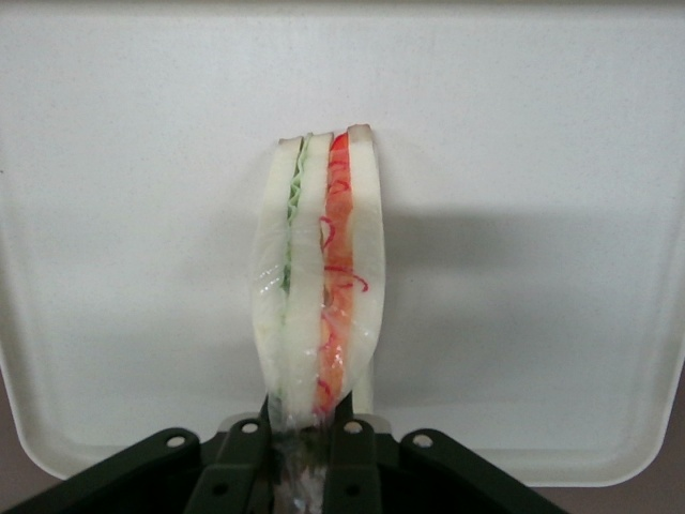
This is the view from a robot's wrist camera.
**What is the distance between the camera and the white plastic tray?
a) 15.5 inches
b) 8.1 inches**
b)

